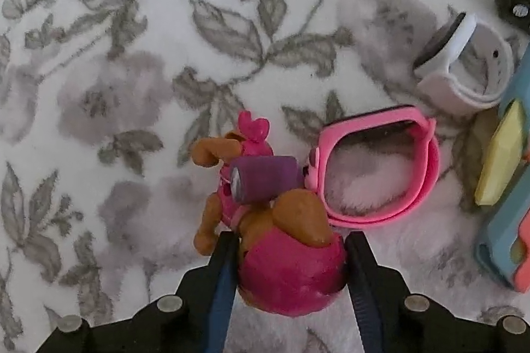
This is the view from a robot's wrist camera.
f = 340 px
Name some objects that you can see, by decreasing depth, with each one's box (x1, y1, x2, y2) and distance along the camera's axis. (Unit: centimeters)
white smartwatch: [413, 13, 514, 115], 16.8 cm
pink wristband: [305, 105, 440, 228], 14.2 cm

